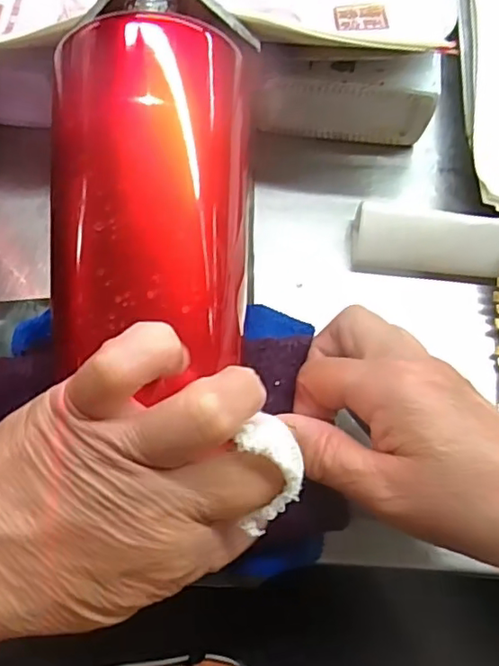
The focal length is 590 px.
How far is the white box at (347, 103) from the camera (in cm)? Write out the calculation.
Opposite edges: (256, 93), (439, 99)
Actual span: about 11.2 cm
Span in pixels = sqrt((439 - 256)^2 + (99 - 93)^2) = 183 px
Depth = focal length * actual span / span in pixels = 590 * 11.2 / 183 = 36.1 cm
